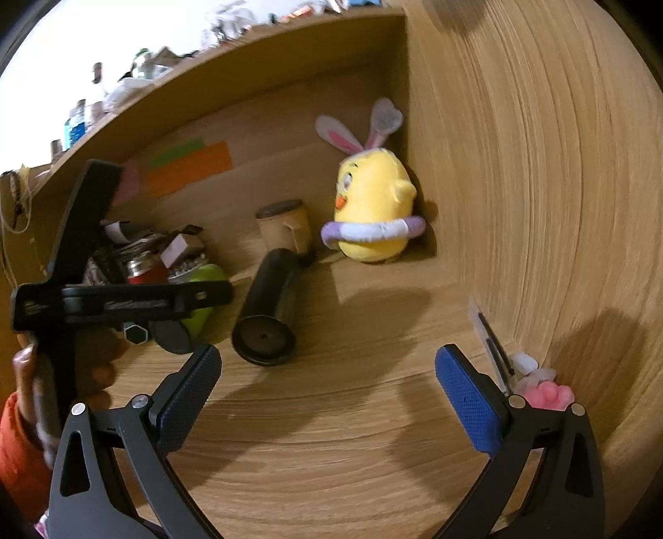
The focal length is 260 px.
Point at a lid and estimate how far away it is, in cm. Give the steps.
Location: (284, 206)
Edge pixels: (254, 215), (302, 201)
Apparent size = sqrt((302 - 254)**2 + (215 - 201)**2) = 50 px
Real size ~ 8.7 cm
Distance from the camera = focal length * real size / apparent size = 260 * 8.7 / 50 = 45.2 cm
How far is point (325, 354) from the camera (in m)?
0.24
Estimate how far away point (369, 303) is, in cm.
31.1
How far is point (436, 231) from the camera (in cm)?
34.7
